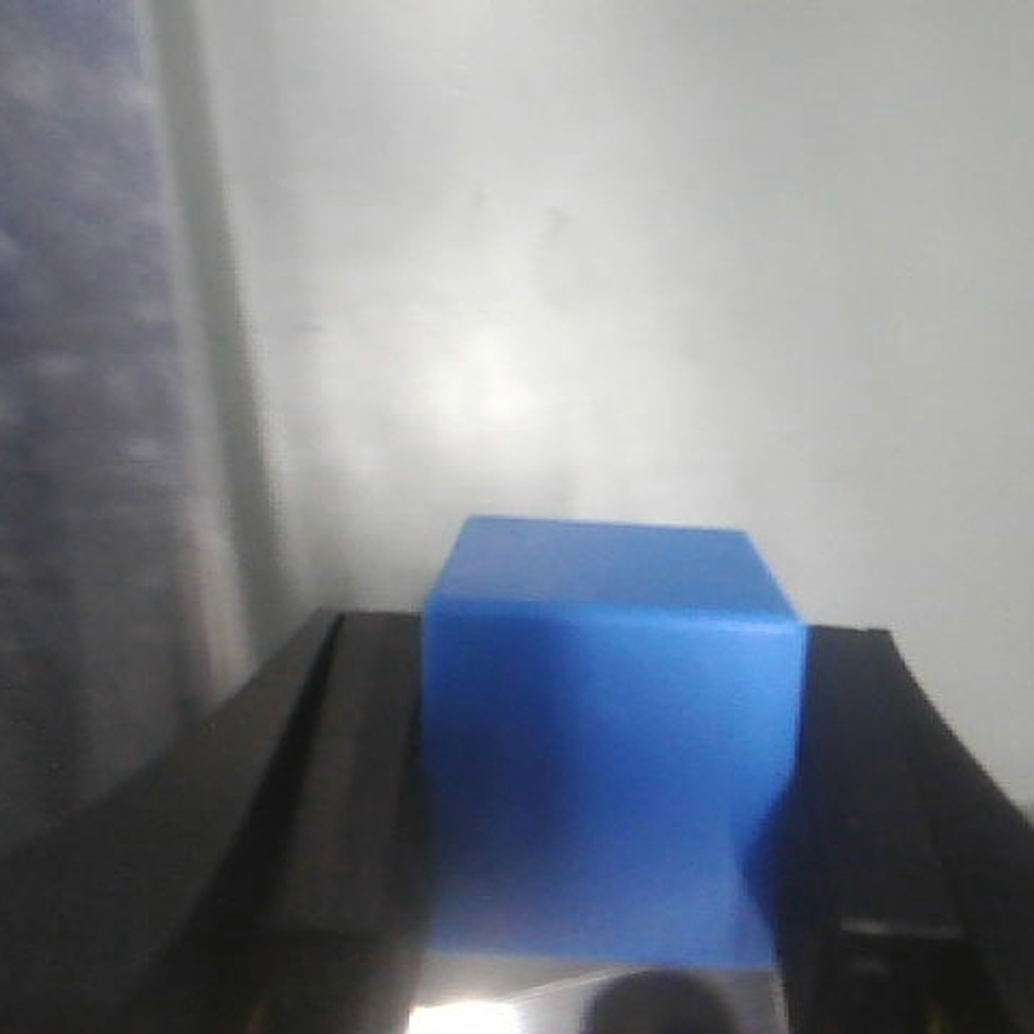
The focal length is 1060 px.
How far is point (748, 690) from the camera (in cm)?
9.8
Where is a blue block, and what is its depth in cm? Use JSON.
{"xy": [612, 666], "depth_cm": 9.8}
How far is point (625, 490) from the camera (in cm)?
23.0
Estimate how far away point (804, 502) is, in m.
0.24
